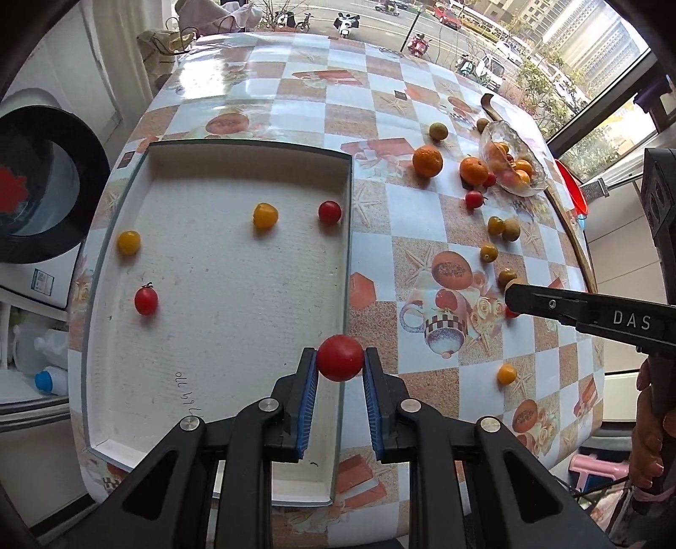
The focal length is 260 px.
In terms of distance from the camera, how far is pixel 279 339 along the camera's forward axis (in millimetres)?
192

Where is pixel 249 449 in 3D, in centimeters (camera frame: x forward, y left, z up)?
(5.7, 2.5, -4.3)

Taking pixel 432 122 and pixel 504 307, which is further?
pixel 432 122

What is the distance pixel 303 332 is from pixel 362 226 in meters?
0.110

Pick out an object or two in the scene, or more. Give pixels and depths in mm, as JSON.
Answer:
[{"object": "red cherry tomato", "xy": [340, 357], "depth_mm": 110}, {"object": "white tray", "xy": [237, 296], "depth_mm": 192}]

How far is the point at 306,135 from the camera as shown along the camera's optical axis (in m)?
0.251

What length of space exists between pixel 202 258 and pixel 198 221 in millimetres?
37

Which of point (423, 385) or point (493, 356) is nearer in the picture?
point (423, 385)

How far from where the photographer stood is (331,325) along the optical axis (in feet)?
0.670

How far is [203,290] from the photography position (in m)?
0.187

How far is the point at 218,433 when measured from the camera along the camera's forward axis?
2.57 inches

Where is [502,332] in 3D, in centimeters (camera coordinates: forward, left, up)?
(24.3, -17.7, -4.8)

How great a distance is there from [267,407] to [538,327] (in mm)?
330

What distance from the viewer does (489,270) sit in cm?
25.9

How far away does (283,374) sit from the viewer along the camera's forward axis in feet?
0.610

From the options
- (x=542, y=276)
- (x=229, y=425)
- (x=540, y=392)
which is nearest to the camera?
(x=229, y=425)

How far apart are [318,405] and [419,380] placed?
0.090 m

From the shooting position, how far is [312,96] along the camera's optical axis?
27.1 cm
